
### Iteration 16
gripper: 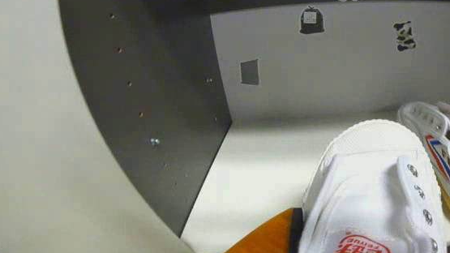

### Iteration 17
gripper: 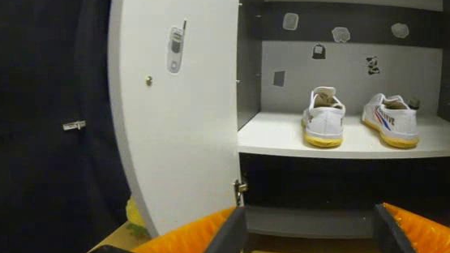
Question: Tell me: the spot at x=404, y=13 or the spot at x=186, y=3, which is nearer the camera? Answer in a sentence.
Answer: It looks like the spot at x=186, y=3 is nearer.

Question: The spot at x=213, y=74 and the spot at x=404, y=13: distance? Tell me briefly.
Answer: 54.1 centimeters or so.

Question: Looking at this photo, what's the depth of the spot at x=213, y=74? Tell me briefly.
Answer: Looks like 33.7 centimeters.

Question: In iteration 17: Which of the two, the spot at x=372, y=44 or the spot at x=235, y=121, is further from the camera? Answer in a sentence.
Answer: The spot at x=372, y=44 is more distant.

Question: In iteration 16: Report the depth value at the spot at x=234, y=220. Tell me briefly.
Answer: Looks like 26.4 centimeters.

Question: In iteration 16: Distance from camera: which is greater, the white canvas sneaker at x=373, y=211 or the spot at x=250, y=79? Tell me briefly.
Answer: The spot at x=250, y=79, I'd say.

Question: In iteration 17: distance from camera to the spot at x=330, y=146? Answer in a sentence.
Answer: The depth is 40.2 centimeters.

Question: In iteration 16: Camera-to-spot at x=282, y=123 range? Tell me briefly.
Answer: 42.2 centimeters or so.

